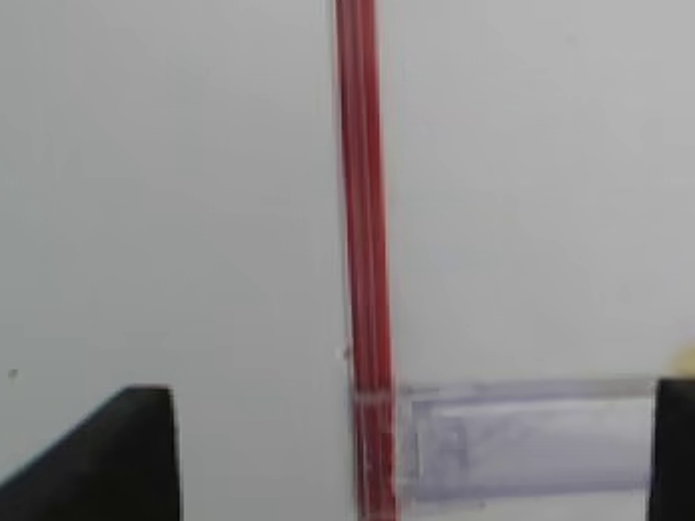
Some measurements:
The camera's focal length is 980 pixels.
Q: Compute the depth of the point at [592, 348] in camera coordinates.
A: From where the picture was taken, the point at [592, 348] is about 0.275 meters away.
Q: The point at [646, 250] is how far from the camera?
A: The photo places the point at [646, 250] at a depth of 0.267 meters.
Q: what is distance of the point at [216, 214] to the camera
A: The point at [216, 214] lies at roughly 0.267 meters from the camera.
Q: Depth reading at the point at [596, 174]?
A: In this image, the depth of the point at [596, 174] is roughly 0.262 meters.
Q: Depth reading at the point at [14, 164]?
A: The scene depth at the point at [14, 164] is 0.264 meters.
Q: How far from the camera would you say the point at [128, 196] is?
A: The point at [128, 196] lies at roughly 0.266 meters from the camera.
